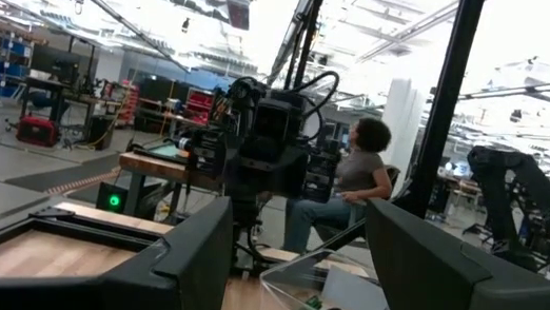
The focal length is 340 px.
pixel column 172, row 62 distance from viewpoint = 5.40 m
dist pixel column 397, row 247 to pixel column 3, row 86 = 6.68 m
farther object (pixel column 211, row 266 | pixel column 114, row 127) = Pixel column 114, row 127
